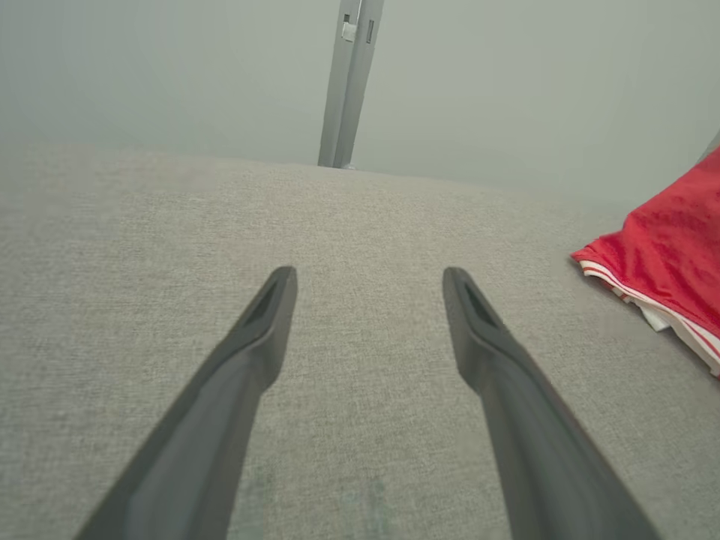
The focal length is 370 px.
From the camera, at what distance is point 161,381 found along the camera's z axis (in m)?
0.168

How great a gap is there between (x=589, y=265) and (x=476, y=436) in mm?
213

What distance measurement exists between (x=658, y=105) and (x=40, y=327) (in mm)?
1120

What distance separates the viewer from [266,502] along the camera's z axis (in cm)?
14.4

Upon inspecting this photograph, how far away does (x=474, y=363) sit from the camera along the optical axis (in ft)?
0.282

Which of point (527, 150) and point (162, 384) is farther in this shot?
point (527, 150)

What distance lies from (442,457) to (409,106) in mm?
662

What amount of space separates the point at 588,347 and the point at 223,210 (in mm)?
280

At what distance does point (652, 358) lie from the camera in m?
0.259

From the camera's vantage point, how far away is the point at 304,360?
193 mm

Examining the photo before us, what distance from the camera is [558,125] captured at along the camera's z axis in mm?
800

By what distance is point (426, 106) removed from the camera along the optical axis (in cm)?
70.5

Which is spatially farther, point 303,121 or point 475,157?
point 475,157

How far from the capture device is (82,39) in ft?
1.558

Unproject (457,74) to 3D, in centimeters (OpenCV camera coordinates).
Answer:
(18.2, -36.6, 67.3)

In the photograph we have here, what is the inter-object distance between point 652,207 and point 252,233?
36.8 centimetres

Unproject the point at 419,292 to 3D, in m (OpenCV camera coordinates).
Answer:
(0.041, 0.016, 0.251)

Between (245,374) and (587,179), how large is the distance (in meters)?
1.056

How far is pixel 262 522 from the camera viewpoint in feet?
0.458

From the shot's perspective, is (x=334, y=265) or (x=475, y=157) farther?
(x=475, y=157)

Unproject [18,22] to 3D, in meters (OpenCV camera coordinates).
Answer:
(-0.445, -0.323, 0.438)

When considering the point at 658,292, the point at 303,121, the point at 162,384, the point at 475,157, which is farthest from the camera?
the point at 475,157

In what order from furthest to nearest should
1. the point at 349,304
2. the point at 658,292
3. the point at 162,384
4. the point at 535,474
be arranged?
the point at 658,292 > the point at 349,304 > the point at 162,384 > the point at 535,474
